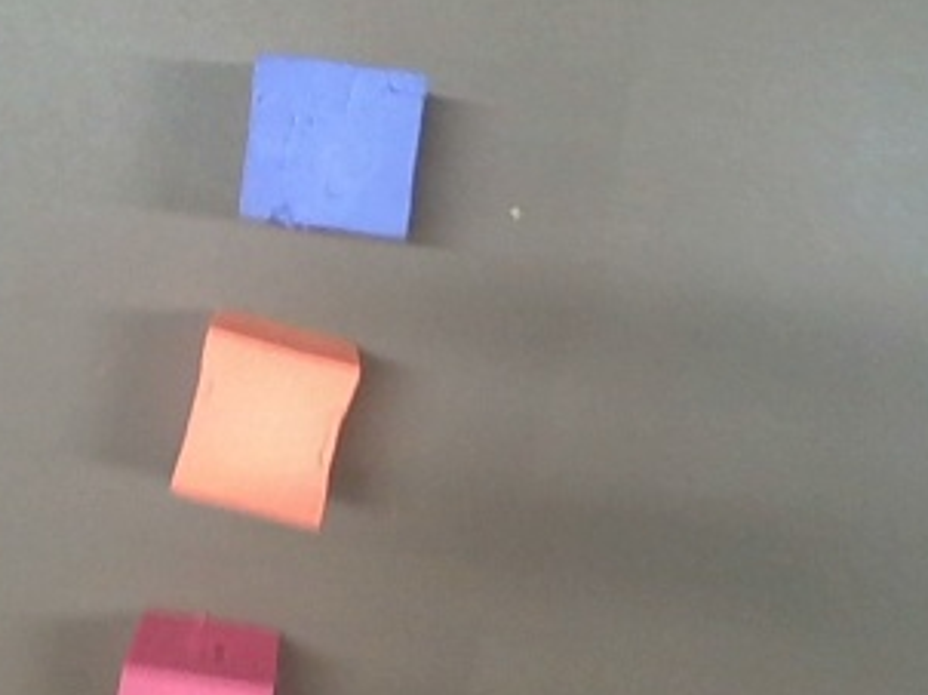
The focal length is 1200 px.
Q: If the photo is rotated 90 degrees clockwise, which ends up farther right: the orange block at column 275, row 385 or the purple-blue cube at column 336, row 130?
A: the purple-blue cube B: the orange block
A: A
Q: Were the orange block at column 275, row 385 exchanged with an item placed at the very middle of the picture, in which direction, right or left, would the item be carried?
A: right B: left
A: B
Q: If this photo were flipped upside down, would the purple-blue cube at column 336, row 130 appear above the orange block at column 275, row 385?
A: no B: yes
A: A
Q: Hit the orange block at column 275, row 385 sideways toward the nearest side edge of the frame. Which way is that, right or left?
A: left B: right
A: A
